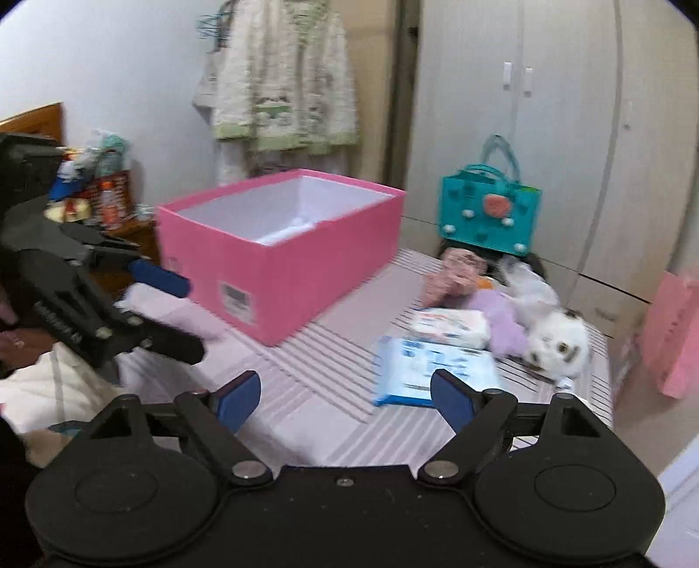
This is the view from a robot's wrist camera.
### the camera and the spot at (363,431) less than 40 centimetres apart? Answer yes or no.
yes

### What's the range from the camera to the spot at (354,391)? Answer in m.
Its depth is about 0.281 metres.

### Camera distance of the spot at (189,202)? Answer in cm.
38.2 centimetres.

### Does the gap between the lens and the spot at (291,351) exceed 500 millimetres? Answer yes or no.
no

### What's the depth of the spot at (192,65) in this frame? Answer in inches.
It's about 44.1 inches away.

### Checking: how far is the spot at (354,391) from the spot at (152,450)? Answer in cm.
Around 23.5 centimetres.

